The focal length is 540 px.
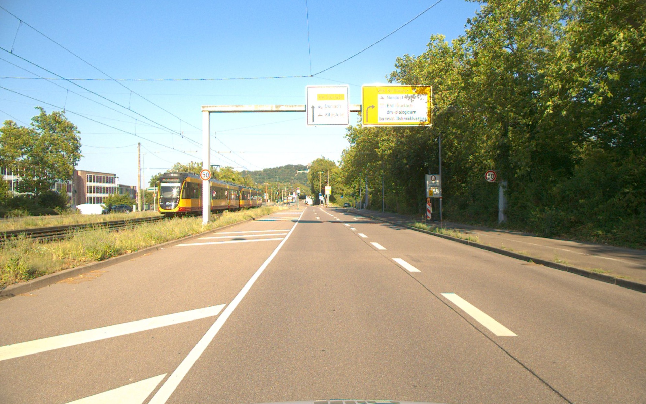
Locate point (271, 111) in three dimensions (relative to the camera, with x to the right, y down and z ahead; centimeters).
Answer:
(-302, -442, 2904)

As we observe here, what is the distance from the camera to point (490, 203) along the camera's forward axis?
3131cm

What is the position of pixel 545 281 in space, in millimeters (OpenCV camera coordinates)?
(4284, 1560, 10702)

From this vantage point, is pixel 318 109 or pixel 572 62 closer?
pixel 572 62

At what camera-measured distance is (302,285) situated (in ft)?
32.1

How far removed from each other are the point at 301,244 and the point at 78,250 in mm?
8505

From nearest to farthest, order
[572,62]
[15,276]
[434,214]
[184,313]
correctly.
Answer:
[184,313], [15,276], [572,62], [434,214]

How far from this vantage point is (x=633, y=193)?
68.7 ft

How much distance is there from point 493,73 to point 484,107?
3174 millimetres

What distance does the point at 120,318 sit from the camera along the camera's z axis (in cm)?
705

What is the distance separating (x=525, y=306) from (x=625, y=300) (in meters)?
1.91

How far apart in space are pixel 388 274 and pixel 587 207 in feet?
39.9

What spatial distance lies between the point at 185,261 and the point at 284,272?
3061 mm

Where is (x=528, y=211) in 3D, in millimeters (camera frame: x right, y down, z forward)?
(9185, 582, 24959)

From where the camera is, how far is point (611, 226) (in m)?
18.9

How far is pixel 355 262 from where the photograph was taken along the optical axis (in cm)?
1373

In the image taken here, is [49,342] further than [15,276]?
No

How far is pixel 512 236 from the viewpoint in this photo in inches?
851

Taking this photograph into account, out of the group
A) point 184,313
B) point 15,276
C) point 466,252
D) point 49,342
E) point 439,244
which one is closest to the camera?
point 49,342

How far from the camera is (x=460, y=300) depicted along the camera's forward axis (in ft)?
27.9

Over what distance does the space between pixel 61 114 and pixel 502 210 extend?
53.0 m

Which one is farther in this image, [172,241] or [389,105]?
[389,105]

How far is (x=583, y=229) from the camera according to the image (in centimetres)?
1990
